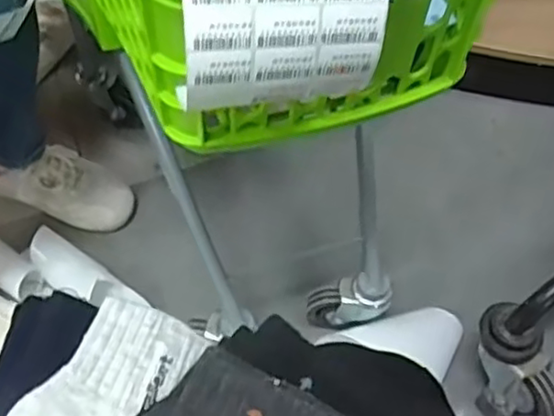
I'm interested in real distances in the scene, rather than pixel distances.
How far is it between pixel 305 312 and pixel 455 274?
0.662 feet

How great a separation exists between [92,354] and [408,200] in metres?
0.702

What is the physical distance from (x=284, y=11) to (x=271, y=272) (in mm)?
557

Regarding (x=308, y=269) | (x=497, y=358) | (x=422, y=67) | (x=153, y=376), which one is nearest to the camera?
(x=153, y=376)

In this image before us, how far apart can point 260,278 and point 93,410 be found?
0.566 metres

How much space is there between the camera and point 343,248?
90.3 centimetres

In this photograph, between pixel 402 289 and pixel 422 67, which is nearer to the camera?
pixel 422 67

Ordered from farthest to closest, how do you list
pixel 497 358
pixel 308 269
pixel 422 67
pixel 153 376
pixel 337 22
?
pixel 308 269, pixel 497 358, pixel 422 67, pixel 337 22, pixel 153 376

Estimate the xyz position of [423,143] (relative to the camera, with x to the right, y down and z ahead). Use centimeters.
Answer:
(20.8, -9.1, 97.7)

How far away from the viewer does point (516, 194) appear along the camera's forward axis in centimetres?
95.2

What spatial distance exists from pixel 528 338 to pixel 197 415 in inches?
20.55

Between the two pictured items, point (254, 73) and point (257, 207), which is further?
point (257, 207)

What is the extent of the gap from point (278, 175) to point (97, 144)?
277mm

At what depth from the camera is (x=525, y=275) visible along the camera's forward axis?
858 mm

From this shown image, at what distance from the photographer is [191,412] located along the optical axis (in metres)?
0.267

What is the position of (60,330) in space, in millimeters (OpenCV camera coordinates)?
(-104, 58, 325)

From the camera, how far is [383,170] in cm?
97.3

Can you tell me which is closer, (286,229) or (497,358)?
(497,358)

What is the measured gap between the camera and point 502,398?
29.62 inches

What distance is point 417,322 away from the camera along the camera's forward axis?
31.76 inches

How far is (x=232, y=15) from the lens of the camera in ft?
1.090

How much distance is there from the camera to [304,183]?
983 mm

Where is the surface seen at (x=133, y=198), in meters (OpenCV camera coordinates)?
(-0.199, -0.013, 0.946)
